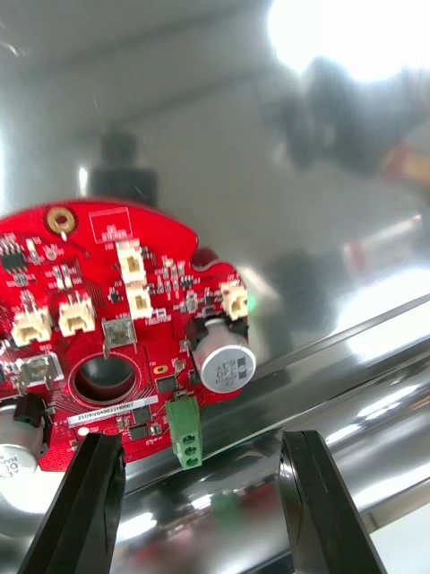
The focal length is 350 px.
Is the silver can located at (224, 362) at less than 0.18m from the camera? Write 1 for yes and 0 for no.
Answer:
1
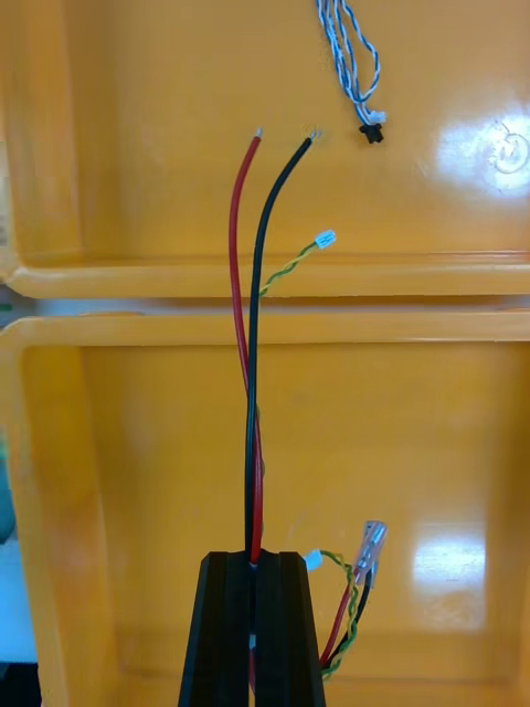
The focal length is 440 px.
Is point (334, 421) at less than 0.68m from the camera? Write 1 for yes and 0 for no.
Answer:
1
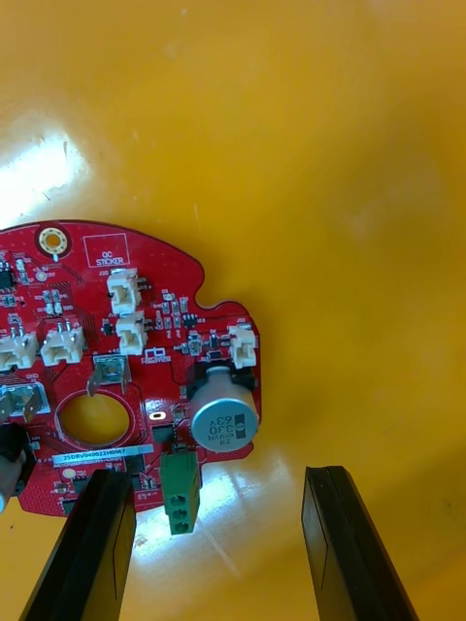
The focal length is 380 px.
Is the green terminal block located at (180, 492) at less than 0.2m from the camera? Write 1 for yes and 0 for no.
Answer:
1
